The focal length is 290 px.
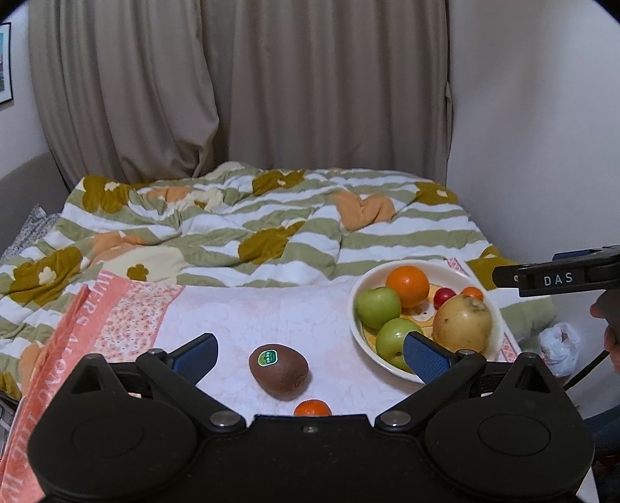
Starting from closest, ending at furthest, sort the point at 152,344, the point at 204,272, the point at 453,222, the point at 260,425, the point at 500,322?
1. the point at 260,425
2. the point at 500,322
3. the point at 152,344
4. the point at 204,272
5. the point at 453,222

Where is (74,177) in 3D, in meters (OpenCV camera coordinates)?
(-1.316, -0.519, 1.152)

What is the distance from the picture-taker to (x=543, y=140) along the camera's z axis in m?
0.596

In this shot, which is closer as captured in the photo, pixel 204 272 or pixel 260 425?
pixel 260 425

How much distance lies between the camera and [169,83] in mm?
956

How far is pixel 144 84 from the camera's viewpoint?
0.946 meters

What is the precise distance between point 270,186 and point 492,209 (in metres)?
0.891

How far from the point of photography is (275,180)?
1.168 metres

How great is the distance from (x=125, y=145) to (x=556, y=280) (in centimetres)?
155.6

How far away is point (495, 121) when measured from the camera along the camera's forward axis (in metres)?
0.811

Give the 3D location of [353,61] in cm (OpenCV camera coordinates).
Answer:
(19.3, -94.0, 104.6)

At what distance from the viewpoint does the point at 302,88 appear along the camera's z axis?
113.5 cm

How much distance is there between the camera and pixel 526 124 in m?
0.652

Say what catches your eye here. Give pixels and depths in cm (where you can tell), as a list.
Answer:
- crumpled plastic bag (559, 348)
- striped flowered quilt (232, 231): 84.4 cm
- brown kiwi (279, 371): 26.7 cm
- bowl (352, 305): 33.6 cm

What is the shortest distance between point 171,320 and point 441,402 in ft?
1.235

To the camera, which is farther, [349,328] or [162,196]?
[162,196]

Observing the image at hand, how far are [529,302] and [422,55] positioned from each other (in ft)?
3.896

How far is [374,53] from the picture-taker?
1010 millimetres
